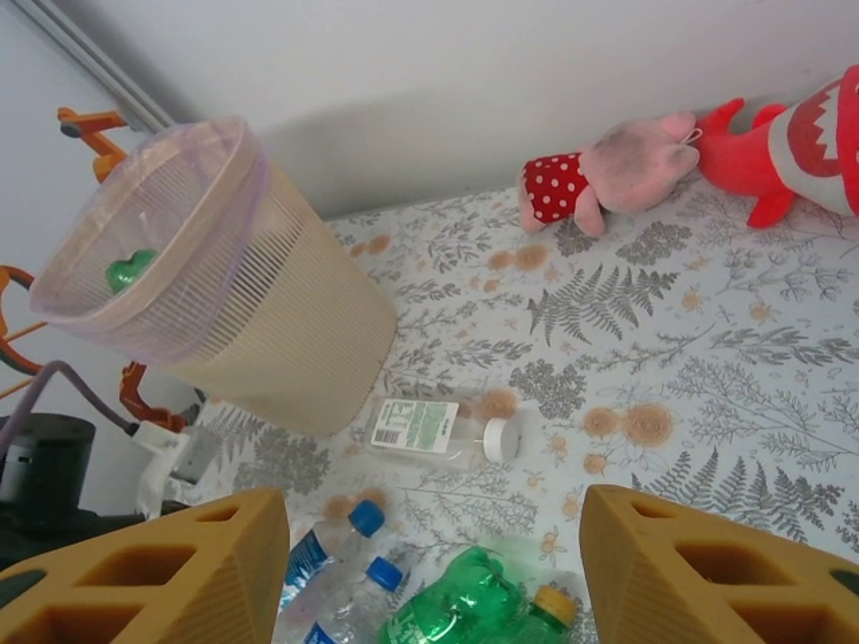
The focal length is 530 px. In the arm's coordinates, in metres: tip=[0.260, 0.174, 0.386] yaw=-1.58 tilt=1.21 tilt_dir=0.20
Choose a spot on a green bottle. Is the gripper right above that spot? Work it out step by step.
Green bottle: at (463, 609)
Going straight down, the gripper lands: below the image
Gap right in the image: about -0.152 m
Gap up in the image: about 0.053 m
Image right, in the arm's axes = (cos(yaw), sin(yaw)) = (cos(-1.58), sin(-1.58)) = (-0.009, -1.000)
Image up, in the arm's axes = (-sin(yaw), cos(yaw)) = (1.000, -0.009)
Move = gap right * image right + gap up * image up = -0.152 * (-0.009, -1.000) + 0.053 * (1.000, -0.009) = (0.054, 0.152) m
Target = tip + move = (0.260, 0.174) + (0.054, 0.152) = (0.314, 0.326) m
Length of the move = sqrt(0.054^2 + 0.152^2) = 0.161 m
Lined up (within 0.02 m)? 0.161 >= 0.02, so no
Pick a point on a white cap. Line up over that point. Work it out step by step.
White cap: at (502, 432)
Going straight down, the gripper lands: below the image
Gap right in the image: about -0.110 m
Gap up in the image: about 0.194 m
Image right, in the arm's axes = (cos(yaw), sin(yaw)) = (cos(-1.58), sin(-1.58)) = (-0.009, -1.000)
Image up, in the arm's axes = (-sin(yaw), cos(yaw)) = (1.000, -0.009)
Move = gap right * image right + gap up * image up = -0.110 * (-0.009, -1.000) + 0.194 * (1.000, -0.009) = (0.195, 0.108) m
Target = tip + move = (0.260, 0.174) + (0.195, 0.108) = (0.455, 0.282) m
Length of the move = sqrt(0.195^2 + 0.108^2) = 0.223 m
Lined up already (within 0.02 m)? 0.223 >= 0.02, so no
